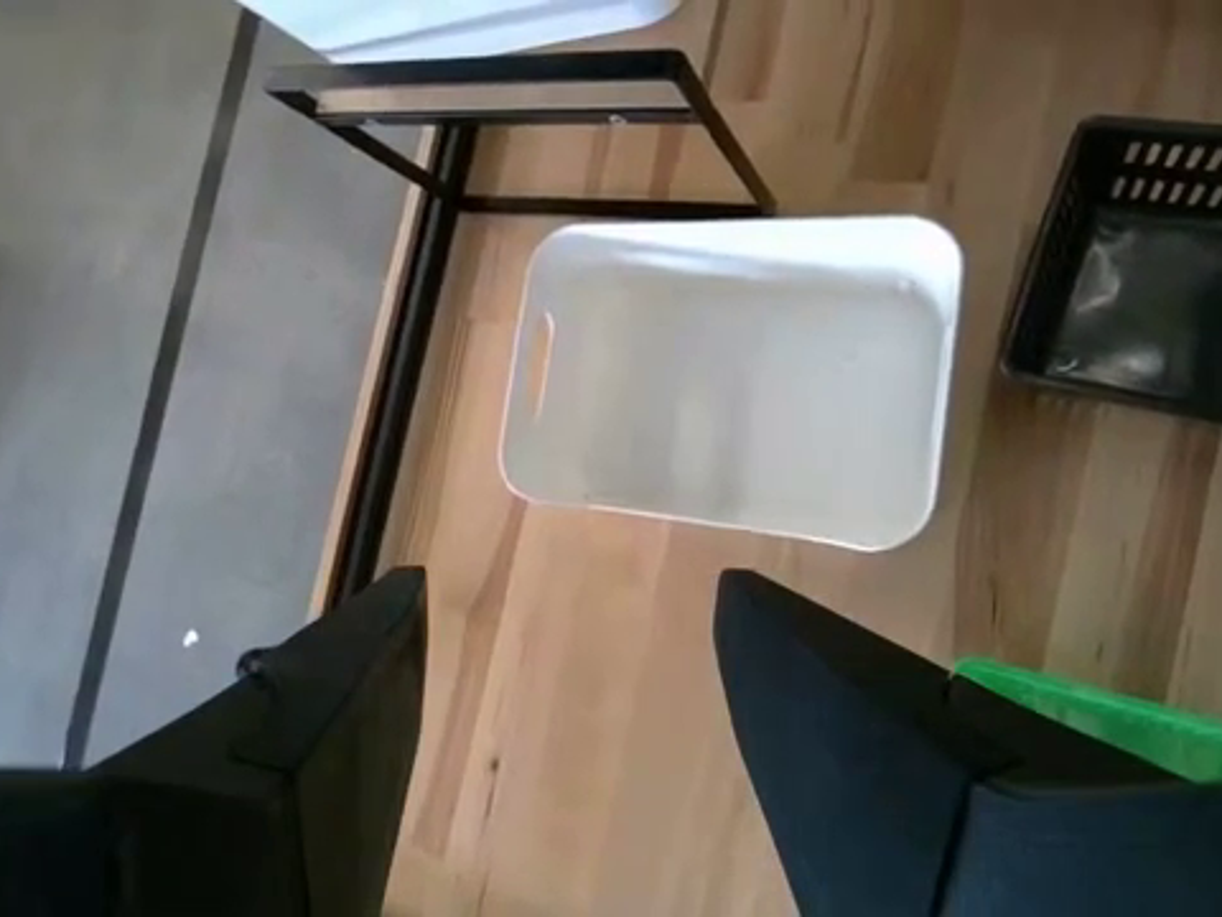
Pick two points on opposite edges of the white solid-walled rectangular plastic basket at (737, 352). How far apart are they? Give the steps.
True span: about 15.6 cm
Opposite edges: (712, 523), (750, 219)
Apparent span = sqrt((750 - 712)^2 + (523 - 219)^2) = 306 px
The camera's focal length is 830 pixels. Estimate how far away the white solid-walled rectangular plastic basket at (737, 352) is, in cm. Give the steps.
Depth = focal length * true span / apparent span = 830 * 15.6 / 306 = 42.3 cm
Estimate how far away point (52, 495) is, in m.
2.135
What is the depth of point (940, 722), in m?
0.066
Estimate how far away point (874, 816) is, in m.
0.070
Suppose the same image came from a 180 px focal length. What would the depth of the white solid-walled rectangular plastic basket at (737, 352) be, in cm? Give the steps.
Depth = focal length * true span / apparent span = 180 * 15.6 / 306 = 9.2 cm
